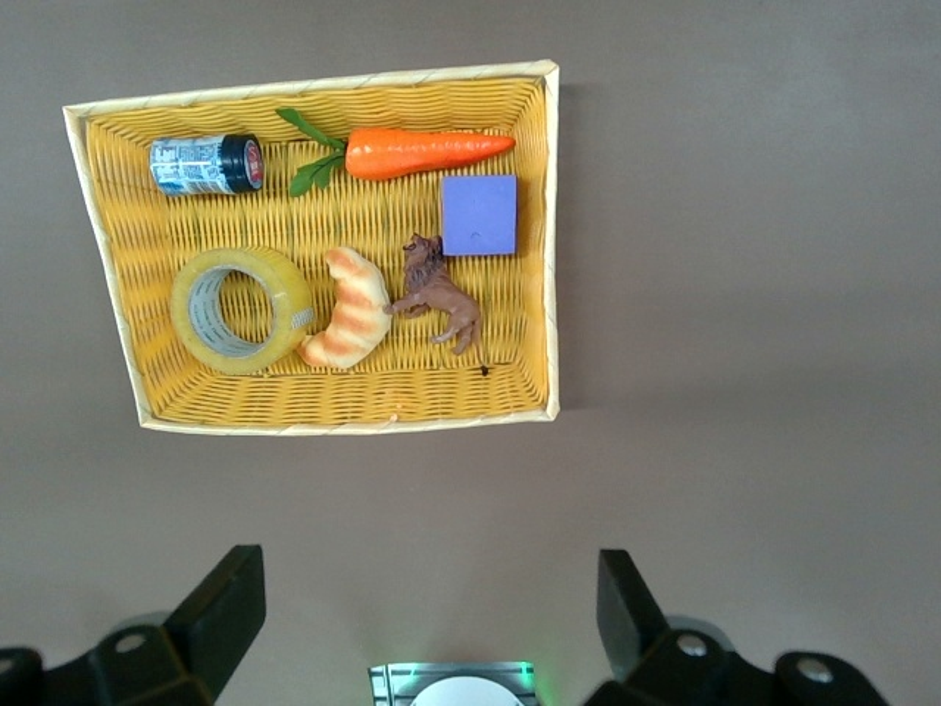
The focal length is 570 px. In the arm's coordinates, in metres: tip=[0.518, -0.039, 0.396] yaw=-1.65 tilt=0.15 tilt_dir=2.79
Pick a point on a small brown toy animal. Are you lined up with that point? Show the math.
Small brown toy animal: pixel (430, 286)
Going straight down, the gripper lands at: (474, 315)
Offset right in the picture ~ -0.038 m
Offset up in the picture ~ 0.028 m
Picture right, in the arm's axes = (cos(yaw), sin(yaw)) = (cos(-1.65), sin(-1.65)) = (-0.079, -0.997)
Picture up, in the arm's axes = (-sin(yaw), cos(yaw)) = (0.997, -0.079)
Move = offset right * picture right + offset up * picture up = -0.038 * (-0.079, -0.997) + 0.028 * (0.997, -0.079) = (0.031, 0.036) m
Target = tip + move = (0.518, -0.039) + (0.031, 0.036) = (0.549, -0.003) m
Distance to move = sqrt(0.031**2 + 0.036**2) = 0.048 m
Lined up (within 0.02 m)? 0.048 >= 0.02, so no
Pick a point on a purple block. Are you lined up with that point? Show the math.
Purple block: pixel (478, 202)
Going straight down, the gripper lands at: (474, 315)
Offset right in the picture ~ 0.005 m
Offset up in the picture ~ 0.100 m
Picture right, in the arm's axes = (cos(yaw), sin(yaw)) = (cos(-1.65), sin(-1.65)) = (-0.079, -0.997)
Picture up, in the arm's axes = (-sin(yaw), cos(yaw)) = (0.997, -0.079)
Move = offset right * picture right + offset up * picture up = 0.005 * (-0.079, -0.997) + 0.100 * (0.997, -0.079) = (0.099, -0.013) m
Target = tip + move = (0.518, -0.039) + (0.099, -0.013) = (0.617, -0.052) m
Distance to move = sqrt(0.099**2 + (-0.013)**2) = 0.100 m
Lined up (within 0.02 m)? 0.100 >= 0.02, so no
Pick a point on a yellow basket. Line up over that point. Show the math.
Yellow basket: pixel (409, 386)
Going straight down, the gripper lands at: (474, 315)
Offset right in the picture ~ -0.063 m
Offset up in the picture ~ -0.069 m
Picture right, in the arm's axes = (cos(yaw), sin(yaw)) = (cos(-1.65), sin(-1.65)) = (-0.079, -0.997)
Picture up, in the arm's axes = (-sin(yaw), cos(yaw)) = (0.997, -0.079)
Move = offset right * picture right + offset up * picture up = -0.063 * (-0.079, -0.997) + (-0.069) * (0.997, -0.079) = (-0.064, 0.068) m
Target = tip + move = (0.518, -0.039) + (-0.064, 0.068) = (0.454, 0.029) m
Distance to move = sqrt((-0.064)**2 + 0.068**2) = 0.093 m
Lined up before the move (within 0.02 m)? 0.093 >= 0.02, so no
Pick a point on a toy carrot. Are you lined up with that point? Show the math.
Toy carrot: pixel (377, 153)
Going straight down, the gripper lands at: (474, 315)
Offset right in the picture ~ -0.079 m
Offset up in the picture ~ 0.140 m
Picture right, in the arm's axes = (cos(yaw), sin(yaw)) = (cos(-1.65), sin(-1.65)) = (-0.079, -0.997)
Picture up, in the arm's axes = (-sin(yaw), cos(yaw)) = (0.997, -0.079)
Move = offset right * picture right + offset up * picture up = -0.079 * (-0.079, -0.997) + 0.140 * (0.997, -0.079) = (0.146, 0.068) m
Target = tip + move = (0.518, -0.039) + (0.146, 0.068) = (0.664, 0.029) m
Distance to move = sqrt(0.146**2 + 0.068**2) = 0.161 m
Lined up (within 0.02 m)? 0.161 >= 0.02, so no
